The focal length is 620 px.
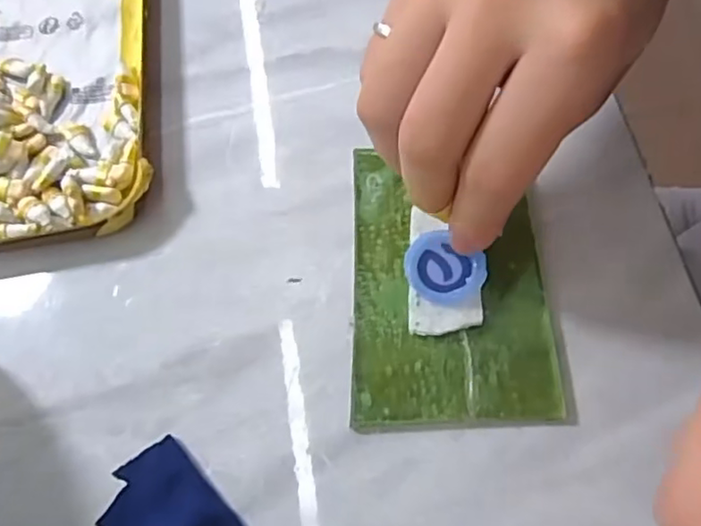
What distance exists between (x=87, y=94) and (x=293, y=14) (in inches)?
3.77

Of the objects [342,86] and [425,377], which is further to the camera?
[342,86]

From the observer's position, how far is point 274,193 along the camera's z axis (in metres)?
0.245

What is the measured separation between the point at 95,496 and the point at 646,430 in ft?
0.590

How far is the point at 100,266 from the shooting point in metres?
0.237

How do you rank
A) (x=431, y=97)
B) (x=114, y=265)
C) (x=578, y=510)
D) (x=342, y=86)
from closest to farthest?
1. (x=431, y=97)
2. (x=578, y=510)
3. (x=114, y=265)
4. (x=342, y=86)

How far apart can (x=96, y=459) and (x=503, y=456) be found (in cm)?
13.5

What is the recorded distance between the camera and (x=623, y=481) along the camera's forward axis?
0.195 meters

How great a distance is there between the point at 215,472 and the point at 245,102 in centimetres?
14.8

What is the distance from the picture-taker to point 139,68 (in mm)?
269

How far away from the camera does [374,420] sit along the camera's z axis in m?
0.206

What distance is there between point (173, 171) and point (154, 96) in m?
0.040

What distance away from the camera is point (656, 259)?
225 mm

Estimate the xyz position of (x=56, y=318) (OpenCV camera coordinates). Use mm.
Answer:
(-108, 21, 231)

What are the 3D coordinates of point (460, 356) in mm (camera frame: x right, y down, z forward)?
(37, 32, 210)

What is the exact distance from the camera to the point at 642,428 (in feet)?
0.657

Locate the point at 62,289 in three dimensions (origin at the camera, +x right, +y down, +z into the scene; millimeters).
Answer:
(-108, 10, 235)

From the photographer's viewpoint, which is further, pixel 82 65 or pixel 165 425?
pixel 82 65

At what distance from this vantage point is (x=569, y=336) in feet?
0.701

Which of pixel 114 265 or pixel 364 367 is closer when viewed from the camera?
pixel 364 367

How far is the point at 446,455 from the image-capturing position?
0.202 meters

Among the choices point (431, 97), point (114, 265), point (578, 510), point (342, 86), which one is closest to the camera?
point (431, 97)

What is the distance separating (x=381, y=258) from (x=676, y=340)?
0.105 meters
